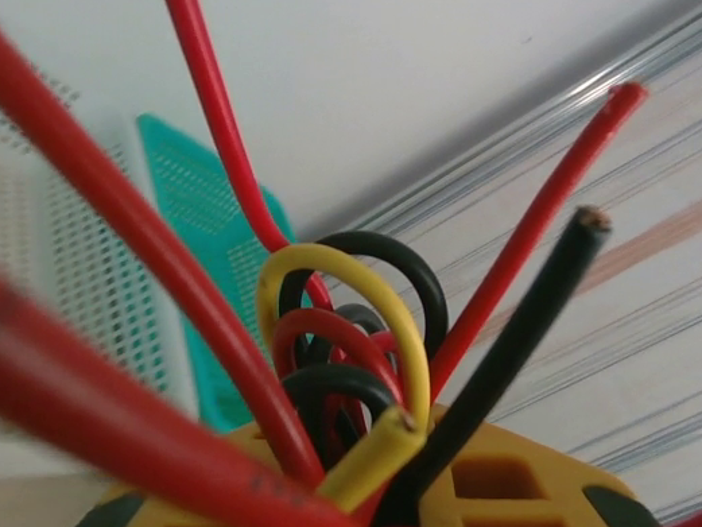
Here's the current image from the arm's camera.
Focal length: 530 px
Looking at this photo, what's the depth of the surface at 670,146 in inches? 29.3 inches.
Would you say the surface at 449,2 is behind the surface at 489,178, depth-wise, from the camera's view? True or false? False.
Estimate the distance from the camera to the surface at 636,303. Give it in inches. 27.9 inches.
